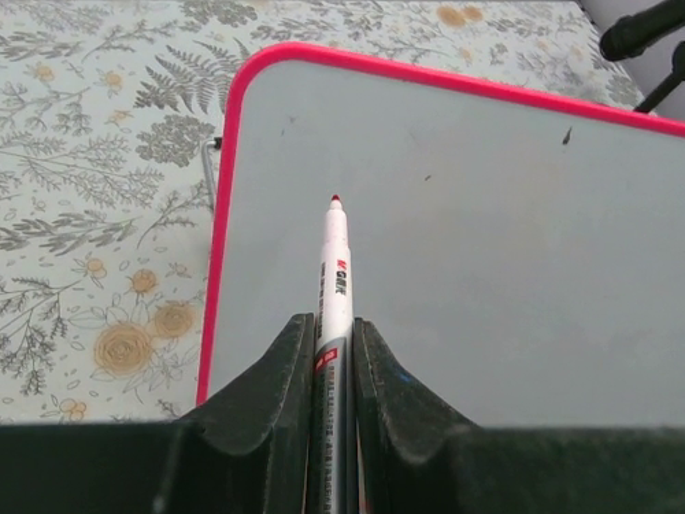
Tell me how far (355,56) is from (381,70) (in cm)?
1.1

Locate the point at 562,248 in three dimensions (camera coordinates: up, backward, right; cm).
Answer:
(0.4, -26.6, 10.9)

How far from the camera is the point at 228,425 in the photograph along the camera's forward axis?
75mm

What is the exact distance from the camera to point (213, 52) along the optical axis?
54.8 centimetres

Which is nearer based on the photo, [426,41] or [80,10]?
[80,10]

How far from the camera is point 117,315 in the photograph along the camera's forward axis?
39.5cm

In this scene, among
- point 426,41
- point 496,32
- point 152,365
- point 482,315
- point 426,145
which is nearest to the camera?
point 426,145

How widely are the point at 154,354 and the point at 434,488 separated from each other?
1.243 ft

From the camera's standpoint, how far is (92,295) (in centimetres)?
39.7

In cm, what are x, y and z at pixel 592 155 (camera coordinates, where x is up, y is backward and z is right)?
(4.4, -23.6, 11.0)

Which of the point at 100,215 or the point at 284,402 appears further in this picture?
the point at 100,215

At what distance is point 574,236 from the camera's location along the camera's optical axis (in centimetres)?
26.3

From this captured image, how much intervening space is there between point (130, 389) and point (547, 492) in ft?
1.27

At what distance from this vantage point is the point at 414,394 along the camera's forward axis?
0.295 ft

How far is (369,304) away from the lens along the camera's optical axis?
27.3 centimetres

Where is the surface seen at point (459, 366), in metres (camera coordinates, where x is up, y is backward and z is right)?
(-0.063, -0.309, 0.068)

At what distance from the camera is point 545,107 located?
220mm

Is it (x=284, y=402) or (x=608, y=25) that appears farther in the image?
(x=608, y=25)

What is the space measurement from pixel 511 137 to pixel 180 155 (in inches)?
13.10

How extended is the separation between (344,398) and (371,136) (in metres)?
0.13

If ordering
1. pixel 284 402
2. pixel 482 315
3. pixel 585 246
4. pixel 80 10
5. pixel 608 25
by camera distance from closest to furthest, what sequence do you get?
pixel 284 402 < pixel 585 246 < pixel 482 315 < pixel 80 10 < pixel 608 25

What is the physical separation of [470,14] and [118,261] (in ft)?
1.85

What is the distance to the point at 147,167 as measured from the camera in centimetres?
46.2
